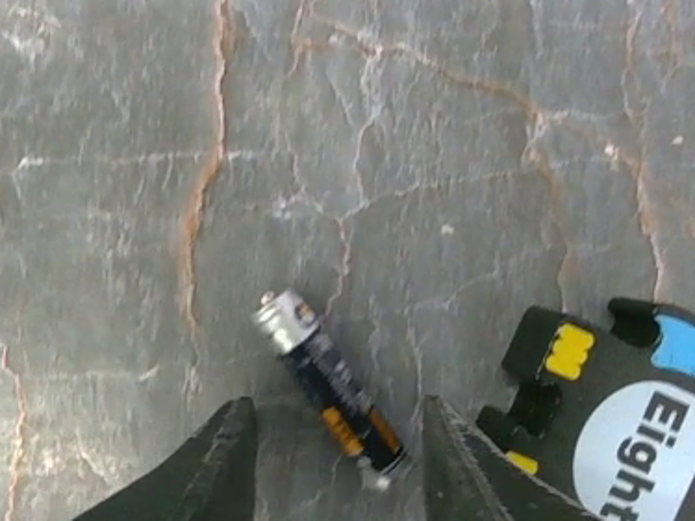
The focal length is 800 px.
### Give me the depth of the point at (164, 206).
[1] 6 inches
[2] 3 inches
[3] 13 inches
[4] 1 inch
1

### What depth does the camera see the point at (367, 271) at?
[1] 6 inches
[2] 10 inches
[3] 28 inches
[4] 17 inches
1

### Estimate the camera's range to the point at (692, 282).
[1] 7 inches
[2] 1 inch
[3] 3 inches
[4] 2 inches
1

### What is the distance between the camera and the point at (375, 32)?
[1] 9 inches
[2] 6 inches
2

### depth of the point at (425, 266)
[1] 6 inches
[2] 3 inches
1

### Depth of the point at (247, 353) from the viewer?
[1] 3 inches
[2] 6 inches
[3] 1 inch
2

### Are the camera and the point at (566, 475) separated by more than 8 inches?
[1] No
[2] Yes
1

